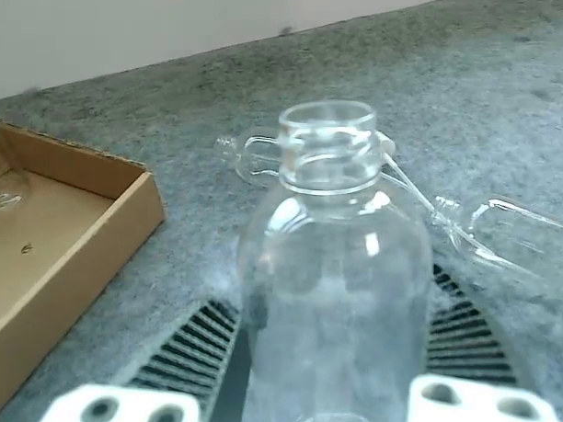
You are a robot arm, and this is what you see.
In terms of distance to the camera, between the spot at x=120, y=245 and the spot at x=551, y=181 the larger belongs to the spot at x=551, y=181.
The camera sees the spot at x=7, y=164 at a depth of 0.313 m.
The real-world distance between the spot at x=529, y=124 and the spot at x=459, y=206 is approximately 0.121 m.
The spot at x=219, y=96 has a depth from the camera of 0.383 m.
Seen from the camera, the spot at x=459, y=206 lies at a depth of 0.278 m.
